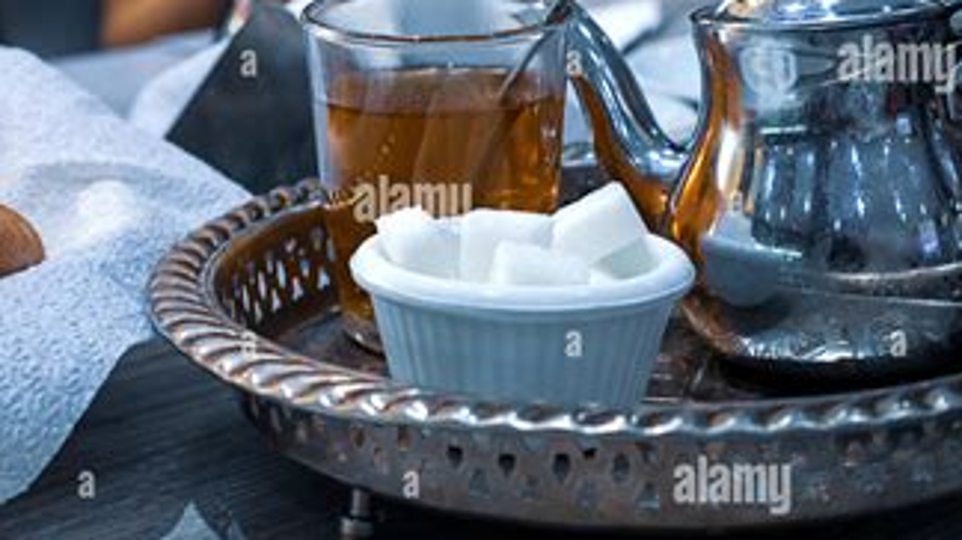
Give me the direct distance from the metal spoon in glass seen at 535,45 to the glass of tea seen at 432,108. Report lengths in centimetres. Number only.
3.2

The sugar cube seen at 535,265: how long, in centimetres? Number only.
2.3

Camera distance of the sugar cube seen at 535,265, in centimetres? Number only.
71.4

